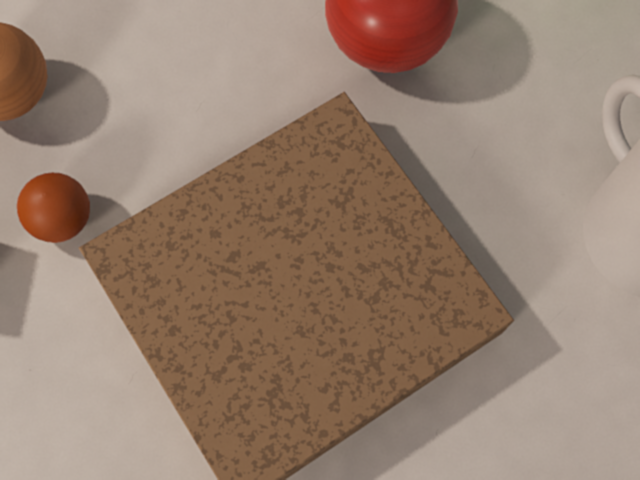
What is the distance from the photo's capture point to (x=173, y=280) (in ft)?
1.54

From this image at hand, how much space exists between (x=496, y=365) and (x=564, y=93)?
0.18 meters

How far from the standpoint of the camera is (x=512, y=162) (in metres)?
0.53

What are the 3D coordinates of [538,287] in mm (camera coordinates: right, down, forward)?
(125, 27, 507)

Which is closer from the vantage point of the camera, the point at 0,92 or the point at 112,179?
the point at 0,92

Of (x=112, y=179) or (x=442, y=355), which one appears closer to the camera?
(x=442, y=355)

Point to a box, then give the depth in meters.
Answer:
(294,294), 0.469 meters

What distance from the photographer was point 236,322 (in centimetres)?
46.4

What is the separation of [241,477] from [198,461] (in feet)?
0.14

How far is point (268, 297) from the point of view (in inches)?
18.45

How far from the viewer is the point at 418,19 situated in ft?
1.61

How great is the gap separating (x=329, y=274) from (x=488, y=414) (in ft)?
0.38

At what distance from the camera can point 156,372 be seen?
0.46m

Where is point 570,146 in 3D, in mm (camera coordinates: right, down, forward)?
(152, -57, 535)

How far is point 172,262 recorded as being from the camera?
47.4 cm

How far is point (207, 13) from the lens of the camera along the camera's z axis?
0.56 meters

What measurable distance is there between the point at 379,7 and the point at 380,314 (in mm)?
169

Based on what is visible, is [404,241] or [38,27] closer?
[404,241]
